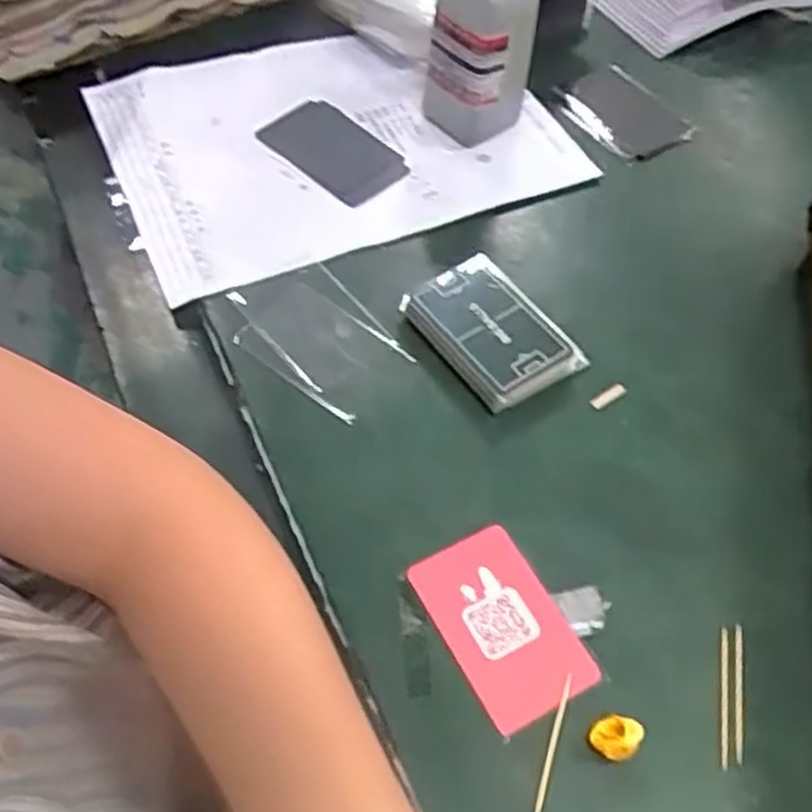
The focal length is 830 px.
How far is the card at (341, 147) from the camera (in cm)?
56.4
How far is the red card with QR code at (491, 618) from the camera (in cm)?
38.2
